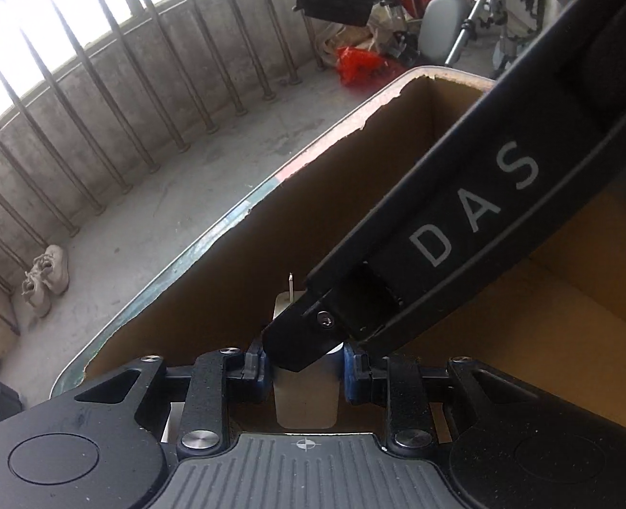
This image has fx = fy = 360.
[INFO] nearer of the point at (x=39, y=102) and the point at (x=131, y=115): the point at (x=39, y=102)
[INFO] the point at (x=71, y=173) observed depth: 1.29 m
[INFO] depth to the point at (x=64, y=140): 1.19 m
